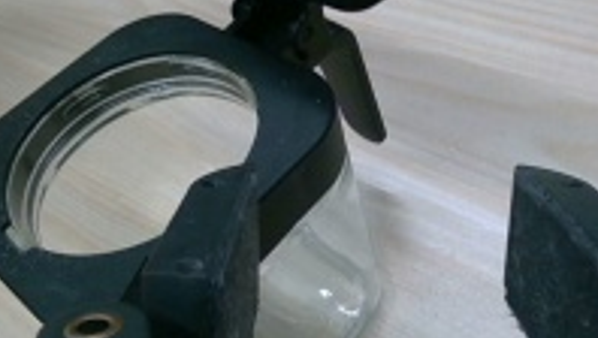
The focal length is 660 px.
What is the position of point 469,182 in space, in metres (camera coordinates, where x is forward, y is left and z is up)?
(0.218, -0.057, -0.005)

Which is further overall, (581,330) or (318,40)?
(318,40)

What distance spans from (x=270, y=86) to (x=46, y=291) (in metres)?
0.061

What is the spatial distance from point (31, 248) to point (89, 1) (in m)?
0.246

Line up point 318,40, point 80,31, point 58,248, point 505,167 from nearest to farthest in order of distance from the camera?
point 318,40 < point 505,167 < point 58,248 < point 80,31

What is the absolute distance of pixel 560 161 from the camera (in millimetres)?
214

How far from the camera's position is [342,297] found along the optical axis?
198 millimetres

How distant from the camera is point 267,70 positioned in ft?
0.486

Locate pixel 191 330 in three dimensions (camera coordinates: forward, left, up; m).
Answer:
(0.072, 0.012, -0.018)

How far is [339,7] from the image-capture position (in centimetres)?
14.2

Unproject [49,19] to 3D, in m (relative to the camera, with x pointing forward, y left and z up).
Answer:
(0.344, 0.128, 0.077)

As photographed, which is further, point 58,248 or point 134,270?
point 58,248

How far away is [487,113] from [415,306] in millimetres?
81

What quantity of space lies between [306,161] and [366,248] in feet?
0.283

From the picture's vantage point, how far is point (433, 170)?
0.736ft

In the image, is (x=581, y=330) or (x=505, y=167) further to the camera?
(x=505, y=167)

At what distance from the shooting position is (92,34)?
32.5 cm

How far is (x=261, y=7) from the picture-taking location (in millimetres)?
161

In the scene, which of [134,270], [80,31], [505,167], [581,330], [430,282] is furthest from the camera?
[80,31]

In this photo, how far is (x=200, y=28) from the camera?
0.539ft

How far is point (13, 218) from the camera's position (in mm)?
141

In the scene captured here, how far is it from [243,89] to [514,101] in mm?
123

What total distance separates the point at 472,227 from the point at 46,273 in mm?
131
